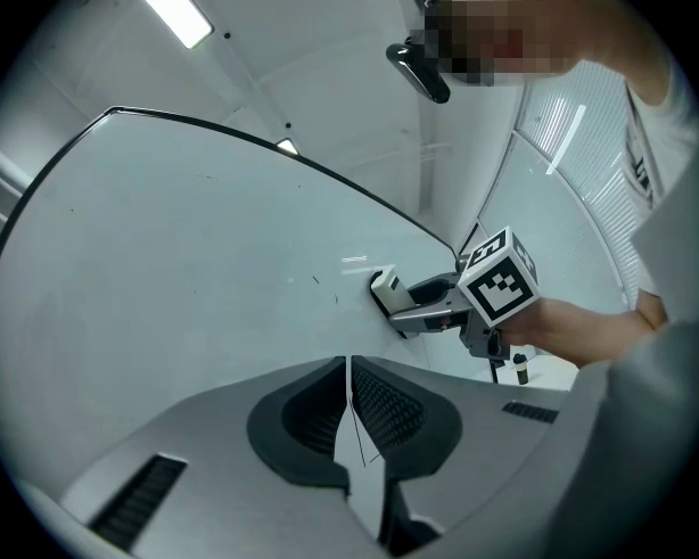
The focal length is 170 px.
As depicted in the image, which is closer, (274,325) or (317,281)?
(274,325)

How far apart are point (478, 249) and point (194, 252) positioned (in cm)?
31.7

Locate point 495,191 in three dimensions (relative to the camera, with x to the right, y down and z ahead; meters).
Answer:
(1.357, -0.808, 1.202)

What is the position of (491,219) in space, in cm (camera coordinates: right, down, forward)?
(145.1, -61.3, 141.2)

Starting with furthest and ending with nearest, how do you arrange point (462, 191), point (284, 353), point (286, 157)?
point (462, 191)
point (286, 157)
point (284, 353)

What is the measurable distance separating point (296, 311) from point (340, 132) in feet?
6.958

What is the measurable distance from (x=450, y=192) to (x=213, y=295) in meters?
2.756

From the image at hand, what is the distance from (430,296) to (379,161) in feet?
7.555

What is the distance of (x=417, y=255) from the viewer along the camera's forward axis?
462 millimetres

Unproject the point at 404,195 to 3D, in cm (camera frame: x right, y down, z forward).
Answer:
(90.2, -137.5, 256.3)

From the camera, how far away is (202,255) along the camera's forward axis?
0.136 m

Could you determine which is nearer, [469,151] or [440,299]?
[440,299]

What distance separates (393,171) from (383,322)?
2495mm

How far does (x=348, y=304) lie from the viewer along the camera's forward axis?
0.762 feet

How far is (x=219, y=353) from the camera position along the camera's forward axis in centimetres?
11.8

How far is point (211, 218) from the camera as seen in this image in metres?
0.152

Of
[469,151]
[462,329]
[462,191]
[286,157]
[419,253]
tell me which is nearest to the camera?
[462,329]

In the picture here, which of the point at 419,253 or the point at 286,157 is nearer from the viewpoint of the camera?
the point at 286,157

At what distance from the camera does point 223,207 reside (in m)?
0.166

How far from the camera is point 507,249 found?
0.124m

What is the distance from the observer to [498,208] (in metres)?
1.260

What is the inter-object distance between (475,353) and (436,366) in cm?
12.9

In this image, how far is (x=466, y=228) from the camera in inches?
77.25
